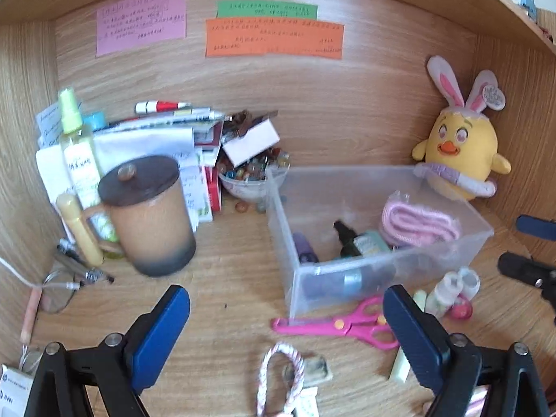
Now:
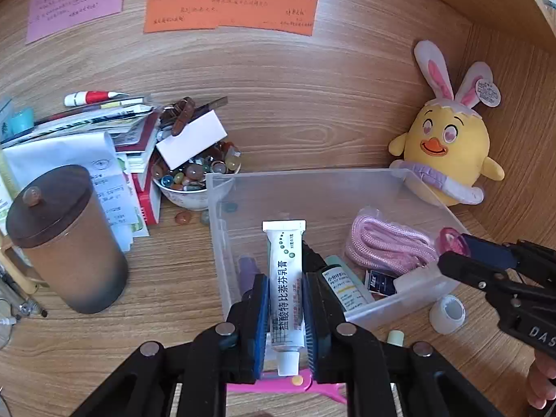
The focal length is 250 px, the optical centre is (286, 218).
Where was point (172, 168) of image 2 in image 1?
[235, 165]
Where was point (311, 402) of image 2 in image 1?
[349, 345]
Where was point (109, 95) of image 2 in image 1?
[179, 105]
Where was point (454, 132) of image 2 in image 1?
[464, 133]
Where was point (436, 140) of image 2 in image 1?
[450, 142]
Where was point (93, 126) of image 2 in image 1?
[178, 125]
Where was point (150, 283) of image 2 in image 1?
[215, 254]
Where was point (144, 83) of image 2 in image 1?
[207, 98]
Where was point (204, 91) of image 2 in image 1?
[257, 106]
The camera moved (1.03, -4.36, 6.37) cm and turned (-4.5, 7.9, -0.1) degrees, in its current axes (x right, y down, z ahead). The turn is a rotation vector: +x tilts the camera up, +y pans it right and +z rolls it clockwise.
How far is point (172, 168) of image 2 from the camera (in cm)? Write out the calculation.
Match in image 1: (235, 165)
Lens distortion: too large to triangulate
Depth by eye ≈ 24.5 cm
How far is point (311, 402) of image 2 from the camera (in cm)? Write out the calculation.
Match in image 1: (349, 345)
Lens distortion: too large to triangulate
Depth by eye ≈ 15.8 cm
